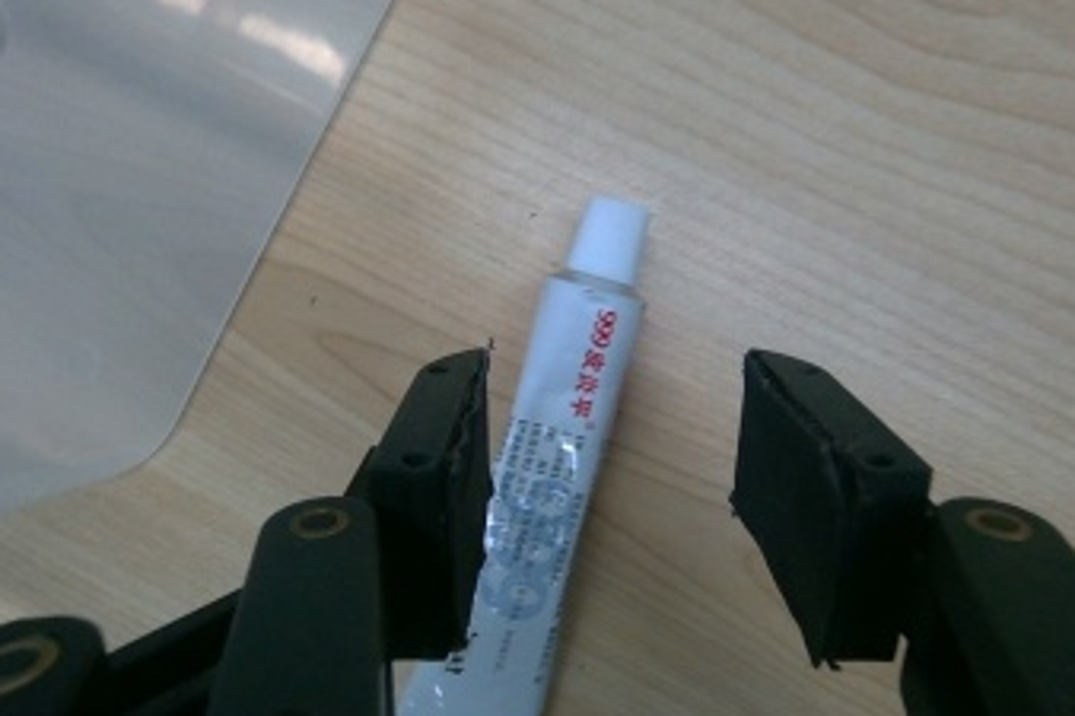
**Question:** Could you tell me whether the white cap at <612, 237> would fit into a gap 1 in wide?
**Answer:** yes

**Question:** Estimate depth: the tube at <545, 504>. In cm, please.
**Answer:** 14.3 cm

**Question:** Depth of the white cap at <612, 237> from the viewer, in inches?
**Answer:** 5.7 in

